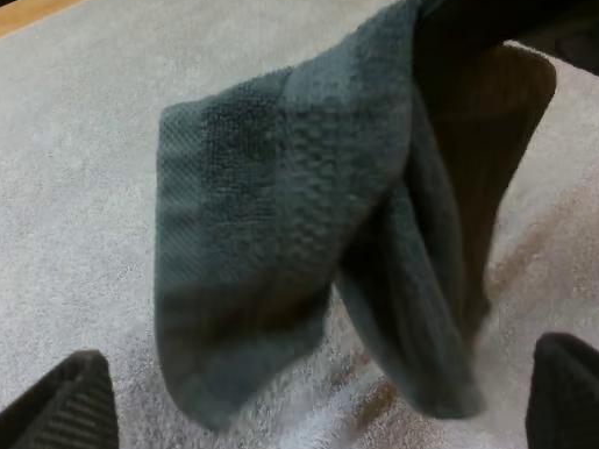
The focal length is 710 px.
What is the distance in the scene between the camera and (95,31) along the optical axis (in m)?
0.70

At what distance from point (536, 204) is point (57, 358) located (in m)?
0.36

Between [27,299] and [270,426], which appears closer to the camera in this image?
[270,426]

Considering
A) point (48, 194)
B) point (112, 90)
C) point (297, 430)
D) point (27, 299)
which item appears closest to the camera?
point (297, 430)

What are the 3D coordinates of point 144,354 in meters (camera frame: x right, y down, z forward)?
(-0.097, 0.082, 0.446)

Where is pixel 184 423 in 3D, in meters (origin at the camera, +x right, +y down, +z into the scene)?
(-0.067, 0.116, 0.414)

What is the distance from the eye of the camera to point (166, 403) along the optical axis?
0.42 metres

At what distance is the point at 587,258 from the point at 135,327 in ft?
1.05

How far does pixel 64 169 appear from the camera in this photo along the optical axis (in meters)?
0.56

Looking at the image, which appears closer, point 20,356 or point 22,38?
point 20,356

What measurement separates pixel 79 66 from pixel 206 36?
126mm

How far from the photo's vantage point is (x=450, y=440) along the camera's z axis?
16.32 inches

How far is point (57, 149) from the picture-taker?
578mm

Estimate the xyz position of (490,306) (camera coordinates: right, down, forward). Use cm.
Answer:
(12.9, 5.5, 48.3)

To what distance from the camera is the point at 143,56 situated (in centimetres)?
67.5

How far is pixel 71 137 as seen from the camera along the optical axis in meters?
0.59

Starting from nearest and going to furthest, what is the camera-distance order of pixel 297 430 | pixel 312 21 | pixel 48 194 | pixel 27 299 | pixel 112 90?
pixel 297 430, pixel 27 299, pixel 48 194, pixel 112 90, pixel 312 21

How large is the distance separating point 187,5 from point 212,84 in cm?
14.4

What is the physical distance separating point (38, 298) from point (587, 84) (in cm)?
51.1

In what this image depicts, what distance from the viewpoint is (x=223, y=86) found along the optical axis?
64.5cm

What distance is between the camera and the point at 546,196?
1.826 ft

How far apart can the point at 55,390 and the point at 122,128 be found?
0.54 m
